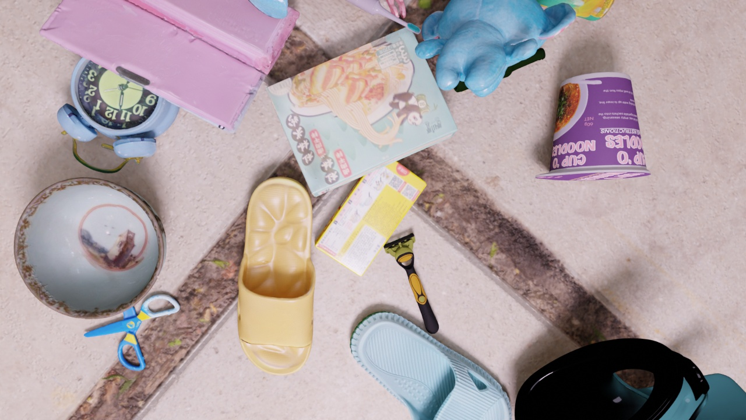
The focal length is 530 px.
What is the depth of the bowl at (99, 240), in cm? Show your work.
Opposite edges: (14, 247), (166, 247)
Physical span across the line of sight ≈ 18.0 cm
Apparent span = 166 − 14 = 152 px
Distance from the camera = focal length × physical span / apparent span = 530 × 18.0 / 152 = 62.8 cm
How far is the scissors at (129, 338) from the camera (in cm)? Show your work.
Opposite edges: (173, 296), (121, 364)
Physical span across the line of sight ≈ 11.1 cm
Apparent span = √((173 − 121)² + (364 − 296)²) = 86 px
Distance from the camera = focal length × physical span / apparent span = 530 × 11.1 / 86 = 68.4 cm
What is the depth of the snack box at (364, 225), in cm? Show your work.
Opposite edges: (403, 165), (335, 261)
Physical span across the line of sight ≈ 15.3 cm
Apparent span = √((403 − 335)² + (261 − 165)²) = 118 px
Distance from the camera = focal length × physical span / apparent span = 530 × 15.3 / 118 = 68.7 cm
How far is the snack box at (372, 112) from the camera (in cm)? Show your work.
Opposite edges: (288, 141), (434, 76)
Physical span across the line of sight ≈ 19.7 cm
Apparent span = √((434 − 288)² + (141 − 76)²) = 160 px
Distance from the camera = focal length × physical span / apparent span = 530 × 19.7 / 160 = 65.3 cm
